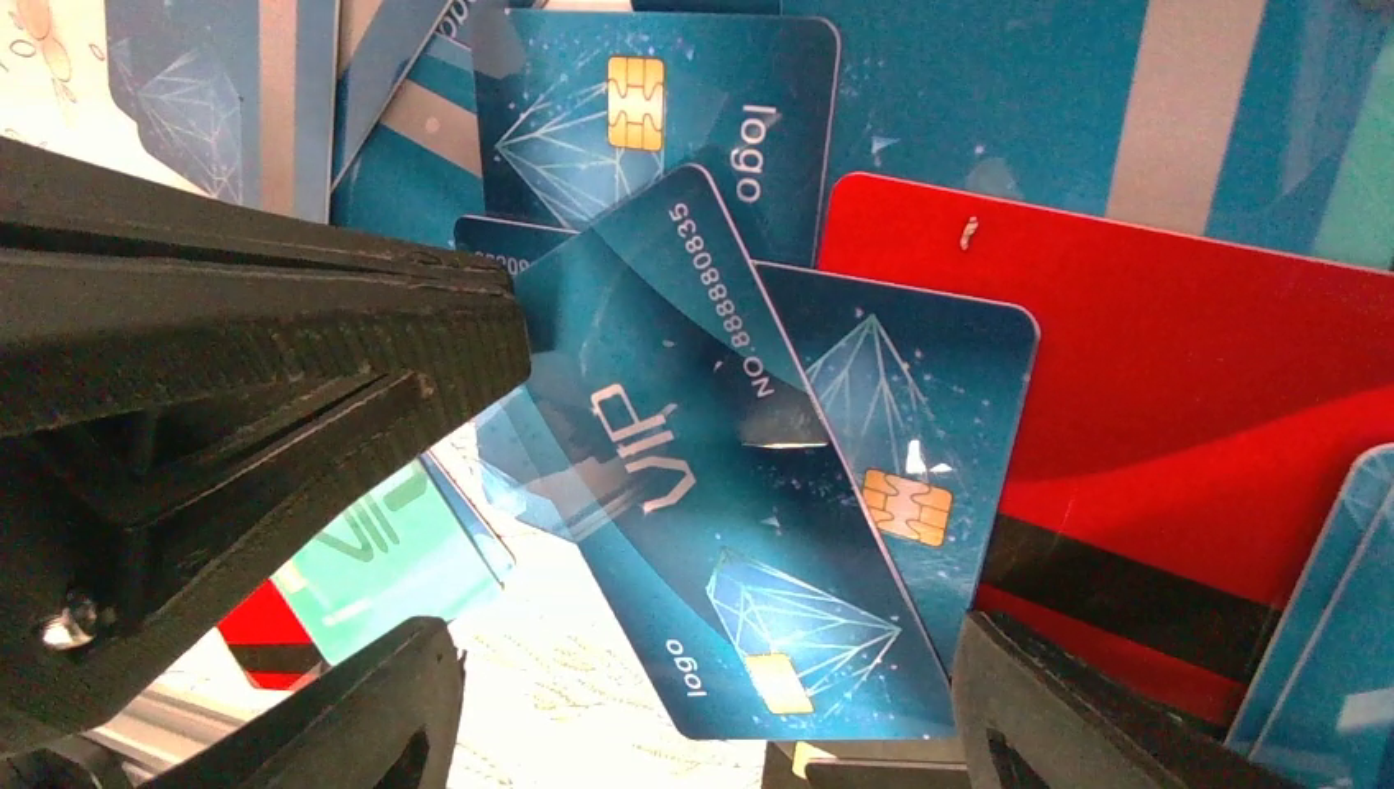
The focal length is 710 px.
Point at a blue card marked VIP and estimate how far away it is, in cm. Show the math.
Pixel: (733, 551)
Endpoints: (581, 233), (819, 737)
Apparent size = √((819 - 581)² + (737 - 233)²) = 557 px
True size ≈ 8.5 cm
Depth = focal length · true size / apparent size = 710 · 8.5 / 557 = 10.8 cm
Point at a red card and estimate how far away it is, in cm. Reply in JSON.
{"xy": [1212, 393], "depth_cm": 7.2}
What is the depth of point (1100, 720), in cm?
6.4
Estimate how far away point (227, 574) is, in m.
0.094
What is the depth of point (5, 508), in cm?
7.6
